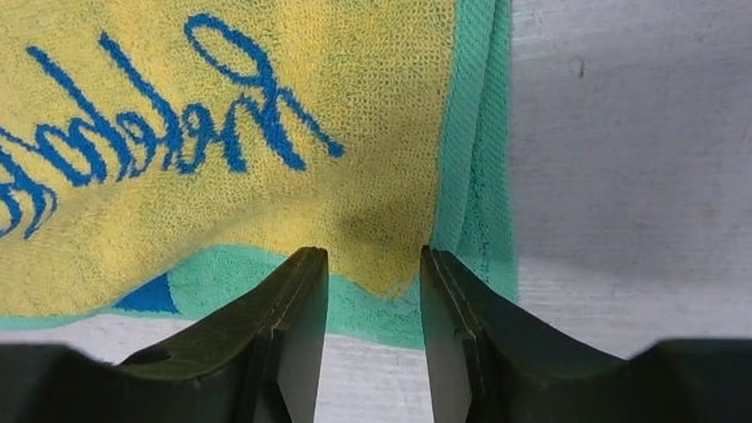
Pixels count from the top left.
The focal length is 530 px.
Q: Tell me the sideways distance I'd have to cover to line up with the towel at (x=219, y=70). Use cm. Roughly is fine.
A: 4 to the left
Q: What's the distance from my viewpoint to the towel, in cm? Roughly is fine.
A: 15
